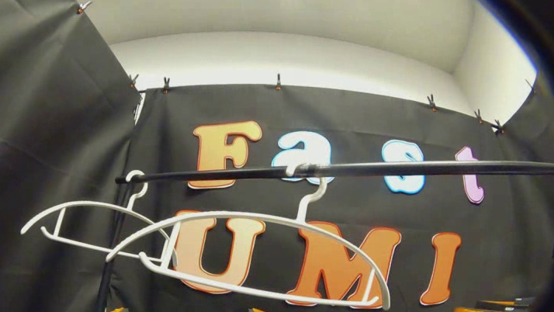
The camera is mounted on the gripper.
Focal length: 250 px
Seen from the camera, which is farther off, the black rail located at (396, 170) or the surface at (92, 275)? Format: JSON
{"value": "surface at (92, 275)"}
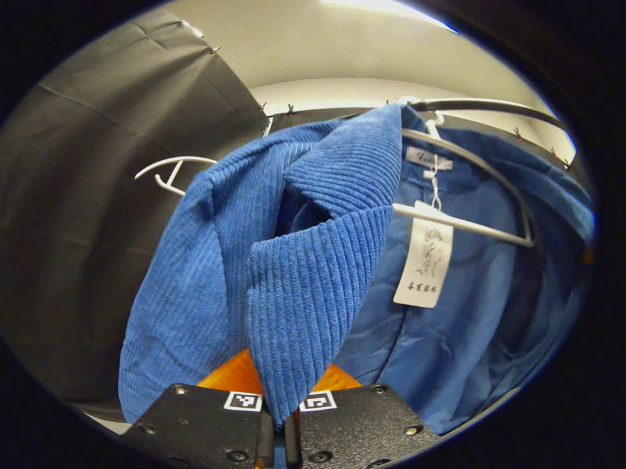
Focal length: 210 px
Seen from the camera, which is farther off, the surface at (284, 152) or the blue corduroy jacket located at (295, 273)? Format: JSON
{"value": "surface at (284, 152)"}
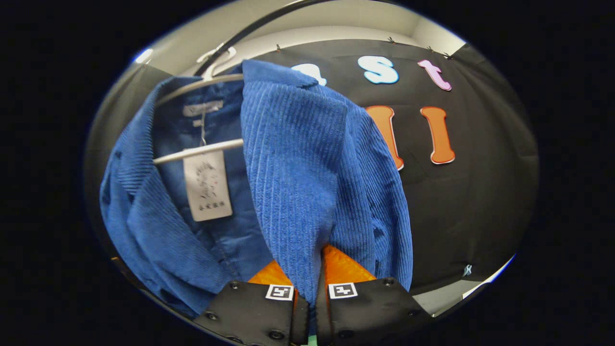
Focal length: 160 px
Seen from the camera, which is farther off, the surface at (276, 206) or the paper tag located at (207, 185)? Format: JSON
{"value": "paper tag located at (207, 185)"}
